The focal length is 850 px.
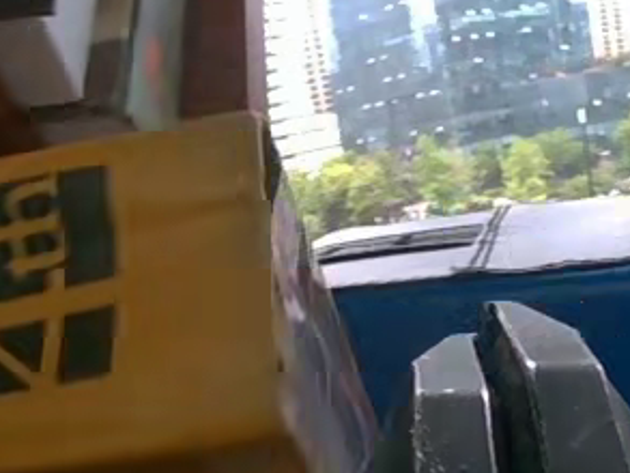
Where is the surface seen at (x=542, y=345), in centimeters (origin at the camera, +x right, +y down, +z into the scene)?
(2.2, 1.1, 8.1)

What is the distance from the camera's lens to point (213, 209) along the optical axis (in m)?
0.096

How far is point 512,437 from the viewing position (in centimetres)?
7.3

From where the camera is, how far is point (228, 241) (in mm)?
92

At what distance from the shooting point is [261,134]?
0.101m

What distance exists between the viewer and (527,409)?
2.83 inches

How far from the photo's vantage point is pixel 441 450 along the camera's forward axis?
7.1 centimetres

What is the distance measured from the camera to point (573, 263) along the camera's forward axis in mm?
194

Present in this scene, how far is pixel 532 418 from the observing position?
0.231 feet

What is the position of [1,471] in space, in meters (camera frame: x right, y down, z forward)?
(-0.029, 0.022, 0.081)

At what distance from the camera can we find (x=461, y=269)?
20.1cm

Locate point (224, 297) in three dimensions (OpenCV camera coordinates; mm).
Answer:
(-9, 6, 89)
